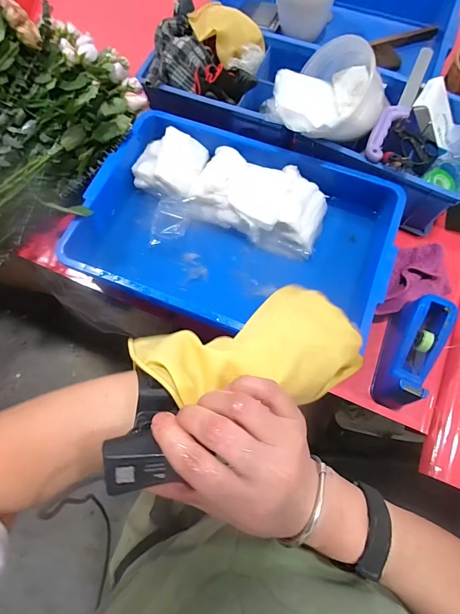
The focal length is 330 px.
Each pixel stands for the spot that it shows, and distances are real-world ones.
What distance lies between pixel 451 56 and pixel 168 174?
732 mm

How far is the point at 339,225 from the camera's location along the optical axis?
73.2cm

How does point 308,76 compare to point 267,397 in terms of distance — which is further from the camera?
point 308,76

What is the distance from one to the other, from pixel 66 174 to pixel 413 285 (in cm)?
77.4

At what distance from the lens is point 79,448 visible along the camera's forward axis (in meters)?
0.23

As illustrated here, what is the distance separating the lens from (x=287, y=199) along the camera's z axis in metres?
0.67

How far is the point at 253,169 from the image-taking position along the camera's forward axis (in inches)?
27.15

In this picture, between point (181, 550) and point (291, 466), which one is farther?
point (181, 550)

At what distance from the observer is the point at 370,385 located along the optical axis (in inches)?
25.42

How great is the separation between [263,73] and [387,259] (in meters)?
0.57

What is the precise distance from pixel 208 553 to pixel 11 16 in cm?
89.3

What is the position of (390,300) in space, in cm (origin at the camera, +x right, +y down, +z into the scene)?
(32.2, -1.3, 66.1)

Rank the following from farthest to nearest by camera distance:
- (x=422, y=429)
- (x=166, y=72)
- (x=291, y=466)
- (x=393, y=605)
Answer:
(x=166, y=72) → (x=422, y=429) → (x=393, y=605) → (x=291, y=466)

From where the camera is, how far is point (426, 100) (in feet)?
2.11

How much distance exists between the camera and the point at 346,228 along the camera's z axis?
2.399 feet

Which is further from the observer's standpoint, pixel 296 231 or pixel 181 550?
pixel 296 231

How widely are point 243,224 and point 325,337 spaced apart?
0.45 metres

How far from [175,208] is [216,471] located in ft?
2.01

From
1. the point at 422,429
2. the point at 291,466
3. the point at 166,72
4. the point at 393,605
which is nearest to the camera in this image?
the point at 291,466

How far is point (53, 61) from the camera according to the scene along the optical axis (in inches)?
26.02

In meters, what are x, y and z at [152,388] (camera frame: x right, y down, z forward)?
(-0.057, 0.060, 0.241)

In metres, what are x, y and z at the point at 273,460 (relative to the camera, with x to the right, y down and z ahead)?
(0.025, 0.090, 0.192)

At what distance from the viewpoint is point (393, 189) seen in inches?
25.37
